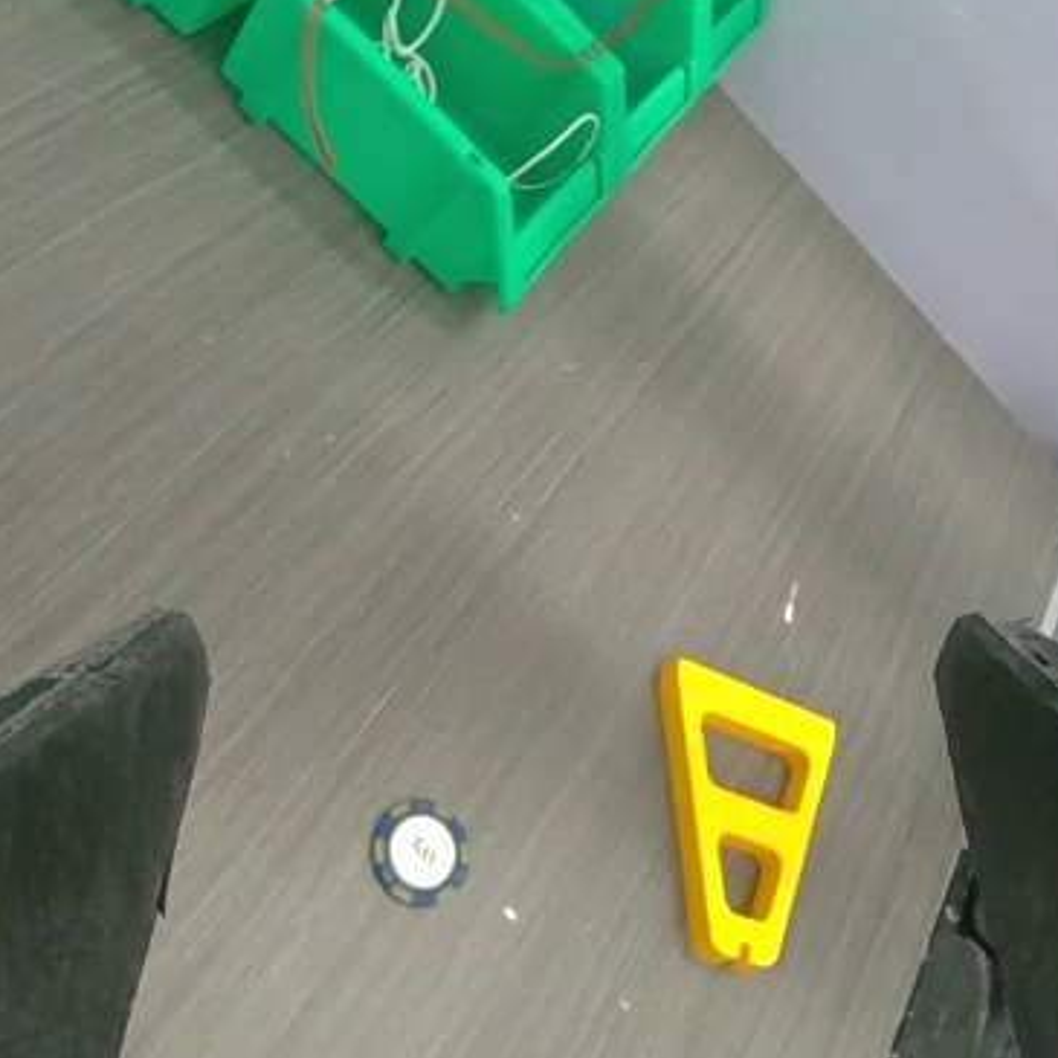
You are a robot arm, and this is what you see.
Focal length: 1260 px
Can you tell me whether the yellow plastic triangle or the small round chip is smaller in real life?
the small round chip
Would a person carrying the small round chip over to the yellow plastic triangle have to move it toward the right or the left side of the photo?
right
